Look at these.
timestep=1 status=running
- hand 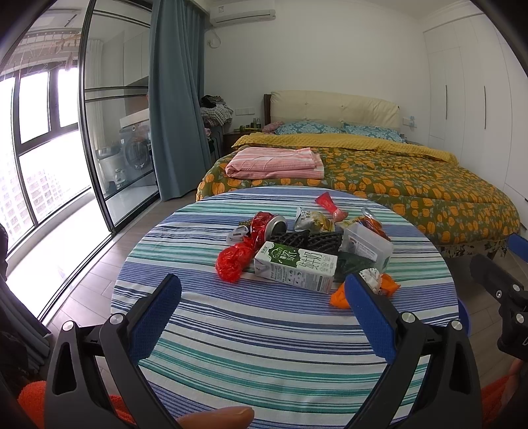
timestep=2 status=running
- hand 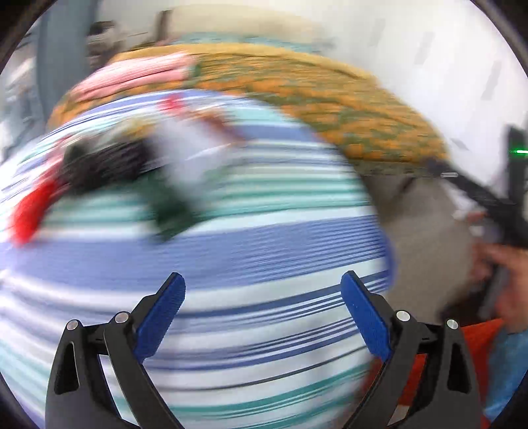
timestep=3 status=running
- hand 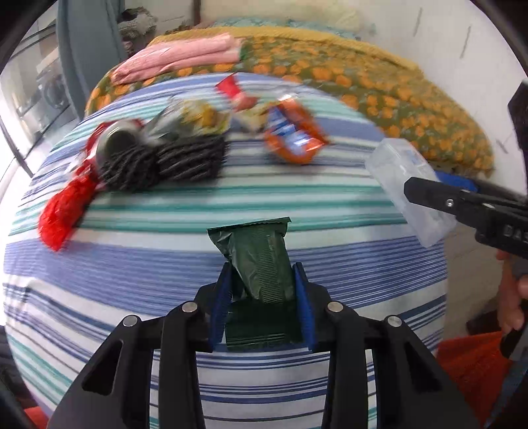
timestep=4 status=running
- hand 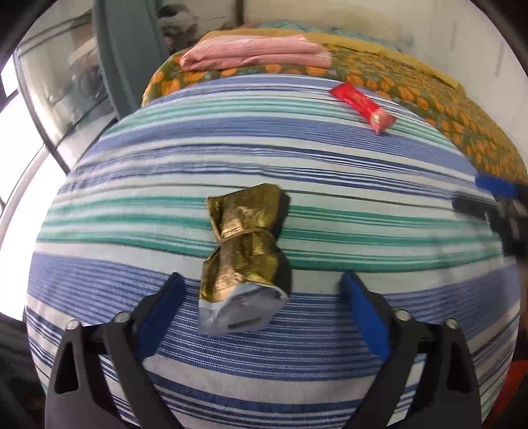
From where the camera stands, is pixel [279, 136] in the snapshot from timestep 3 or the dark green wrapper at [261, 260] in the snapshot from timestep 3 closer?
The dark green wrapper at [261, 260] in the snapshot from timestep 3.
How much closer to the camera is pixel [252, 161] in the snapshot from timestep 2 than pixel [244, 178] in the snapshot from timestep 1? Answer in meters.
0.464 metres.
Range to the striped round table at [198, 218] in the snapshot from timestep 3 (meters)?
0.161 metres.
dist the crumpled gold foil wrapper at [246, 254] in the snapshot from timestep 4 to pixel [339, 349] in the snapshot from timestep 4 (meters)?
0.075 metres.
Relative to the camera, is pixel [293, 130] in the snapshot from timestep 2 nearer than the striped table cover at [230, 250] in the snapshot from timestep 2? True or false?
False.
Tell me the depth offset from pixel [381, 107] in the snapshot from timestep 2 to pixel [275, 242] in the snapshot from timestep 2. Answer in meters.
-0.445 metres.
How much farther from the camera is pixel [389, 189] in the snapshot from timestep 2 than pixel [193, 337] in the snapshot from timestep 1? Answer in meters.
0.871 metres.
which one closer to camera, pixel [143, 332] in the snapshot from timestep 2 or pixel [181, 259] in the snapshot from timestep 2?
Pixel [143, 332] in the snapshot from timestep 2.
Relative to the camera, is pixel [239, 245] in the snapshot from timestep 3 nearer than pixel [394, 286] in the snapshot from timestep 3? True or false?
True.
